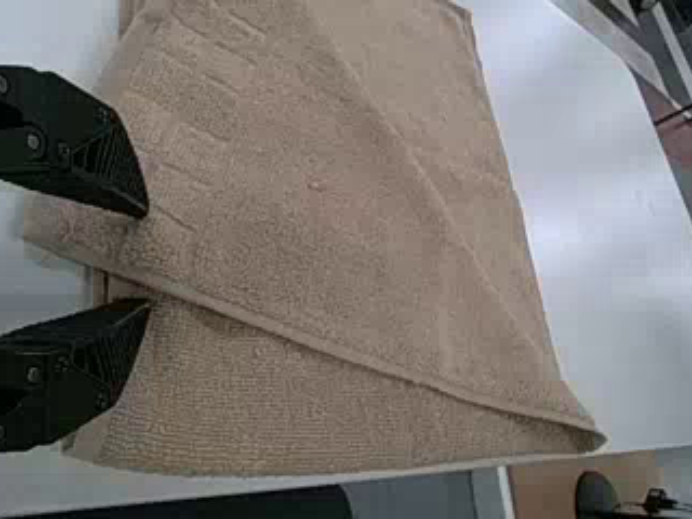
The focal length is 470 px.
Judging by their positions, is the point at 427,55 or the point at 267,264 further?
the point at 427,55

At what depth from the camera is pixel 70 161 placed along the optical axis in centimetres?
12.6

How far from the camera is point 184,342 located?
0.649 feet

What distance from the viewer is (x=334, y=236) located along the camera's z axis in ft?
0.86

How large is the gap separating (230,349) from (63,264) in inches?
3.11

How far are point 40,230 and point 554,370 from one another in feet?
1.07

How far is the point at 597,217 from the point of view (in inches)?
20.84

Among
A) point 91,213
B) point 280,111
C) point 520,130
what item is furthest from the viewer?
point 520,130

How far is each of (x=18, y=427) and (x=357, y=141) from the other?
0.793 ft

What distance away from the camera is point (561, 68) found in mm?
619

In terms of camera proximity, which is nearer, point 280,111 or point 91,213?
point 91,213

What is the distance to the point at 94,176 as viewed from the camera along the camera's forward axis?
13.6cm

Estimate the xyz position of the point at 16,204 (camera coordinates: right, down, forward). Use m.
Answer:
(-0.136, -0.023, 0.182)

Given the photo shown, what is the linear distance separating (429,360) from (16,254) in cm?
21.2

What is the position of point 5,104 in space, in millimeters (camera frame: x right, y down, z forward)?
(-82, -37, 106)

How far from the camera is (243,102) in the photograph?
0.26 m

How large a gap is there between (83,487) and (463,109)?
1.285 ft

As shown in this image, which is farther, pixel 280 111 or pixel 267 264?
pixel 280 111

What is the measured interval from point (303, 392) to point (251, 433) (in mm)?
32

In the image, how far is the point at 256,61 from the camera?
27.3 centimetres

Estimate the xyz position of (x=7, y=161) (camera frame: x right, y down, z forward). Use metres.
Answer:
(-0.082, -0.024, 0.106)

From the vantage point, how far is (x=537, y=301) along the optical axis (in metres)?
0.38

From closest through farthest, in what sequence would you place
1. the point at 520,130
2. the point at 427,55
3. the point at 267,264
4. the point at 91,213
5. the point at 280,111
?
the point at 91,213
the point at 267,264
the point at 280,111
the point at 427,55
the point at 520,130
